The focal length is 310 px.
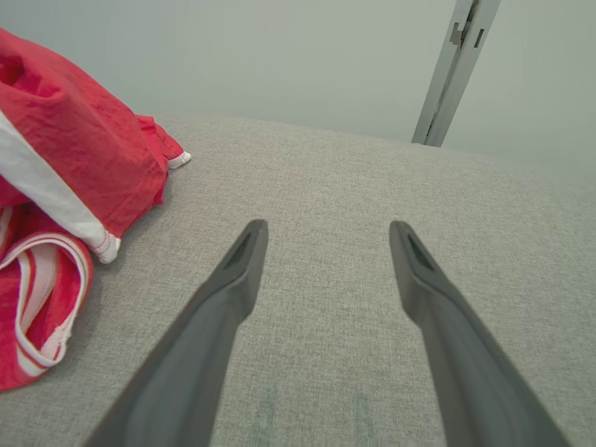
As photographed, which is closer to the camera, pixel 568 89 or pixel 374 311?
pixel 374 311

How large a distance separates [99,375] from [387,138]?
0.682 metres

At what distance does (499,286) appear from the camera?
220mm

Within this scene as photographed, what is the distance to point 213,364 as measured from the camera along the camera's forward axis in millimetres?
69

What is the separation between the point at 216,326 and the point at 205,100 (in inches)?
28.39

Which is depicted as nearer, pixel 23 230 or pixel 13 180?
pixel 13 180

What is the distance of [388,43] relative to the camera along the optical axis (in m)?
0.576

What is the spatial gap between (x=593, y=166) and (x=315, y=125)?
0.700m

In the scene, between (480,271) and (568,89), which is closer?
(480,271)

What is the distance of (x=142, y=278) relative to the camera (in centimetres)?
21.2

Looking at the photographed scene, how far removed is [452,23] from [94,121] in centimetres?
64.0

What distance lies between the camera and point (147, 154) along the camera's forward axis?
0.232m

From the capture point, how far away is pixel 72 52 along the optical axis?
25.90 inches

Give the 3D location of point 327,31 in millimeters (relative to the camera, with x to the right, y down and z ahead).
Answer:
(59, -379, 578)

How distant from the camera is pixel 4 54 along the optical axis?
0.165m

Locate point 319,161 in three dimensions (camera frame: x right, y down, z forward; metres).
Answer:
(0.025, -0.070, 0.337)

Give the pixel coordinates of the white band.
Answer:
(27, 167)

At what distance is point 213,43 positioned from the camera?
0.617 m
